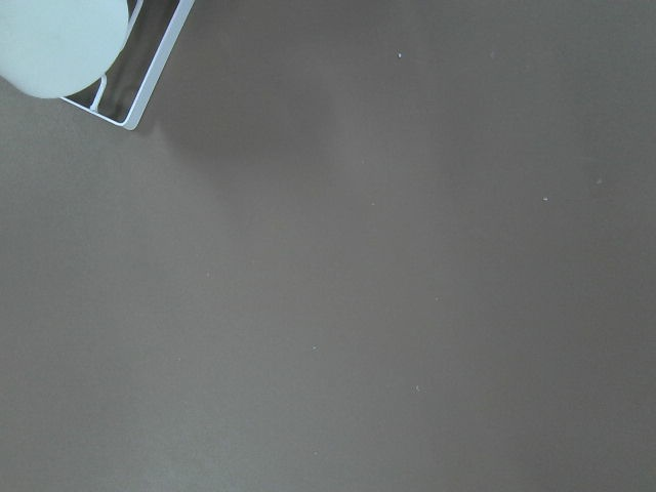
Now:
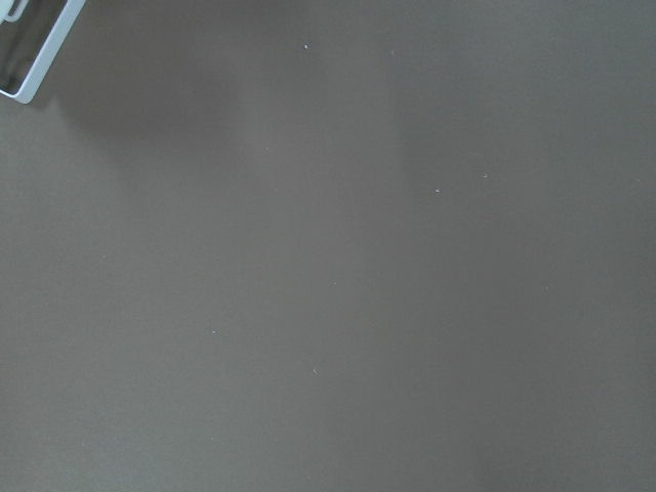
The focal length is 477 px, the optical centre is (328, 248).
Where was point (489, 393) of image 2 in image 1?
[603, 412]
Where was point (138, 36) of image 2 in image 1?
[233, 57]
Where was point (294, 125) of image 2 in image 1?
[389, 137]
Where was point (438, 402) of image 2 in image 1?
[547, 421]
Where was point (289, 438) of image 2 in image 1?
[391, 454]
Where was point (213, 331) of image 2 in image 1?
[313, 346]
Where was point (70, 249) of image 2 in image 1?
[176, 268]
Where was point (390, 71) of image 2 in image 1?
[488, 74]
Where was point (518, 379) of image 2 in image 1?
[635, 398]
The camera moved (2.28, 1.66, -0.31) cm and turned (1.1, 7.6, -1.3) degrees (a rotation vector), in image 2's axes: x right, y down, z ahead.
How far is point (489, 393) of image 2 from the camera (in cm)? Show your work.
In image 1: (603, 412)
Lens distortion: small
With the camera's turn undone = (603, 412) rotated by (-1.1, -7.6, 1.3) degrees = (522, 417)
Parallax in x = 522 - 489 = 33 px
Pixels from centre = 522 - 328 = 194 px
Depth = (focal length * move right - pixels from centre * move ahead) / parallax = (477 * 2.28 - 194 * (-0.31)) / 33 = (1087.56 - (-60.14)) / 33 = 1147.7 / 33 = 34.8 cm
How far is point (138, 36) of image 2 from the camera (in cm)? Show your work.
In image 1: (233, 57)
Lens distortion: small
With the camera's turn undone = (233, 57) rotated by (-1.1, -7.6, 1.3) degrees = (171, 58)
Parallax in x = 171 - 138 = 33 px
Pixels from centre = 171 - 328 = -157 px
Depth = (focal length * move right - pixels from centre * move ahead) / parallax = (477 * 2.28 - (-157) * (-0.31)) / 33 = (1087.56 - 48.67) / 33 = 1038.89 / 33 = 31.5 cm
